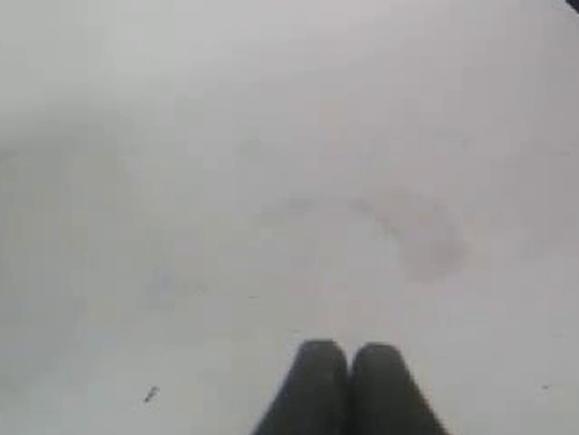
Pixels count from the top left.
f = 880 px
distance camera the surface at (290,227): 39 centimeters.
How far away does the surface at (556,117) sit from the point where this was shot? 42 centimeters.
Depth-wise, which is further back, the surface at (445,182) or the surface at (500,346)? The surface at (445,182).
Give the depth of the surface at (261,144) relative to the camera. 44 centimeters.
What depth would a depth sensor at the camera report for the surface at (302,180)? 41 centimeters.
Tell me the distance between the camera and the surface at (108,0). 58 centimeters.
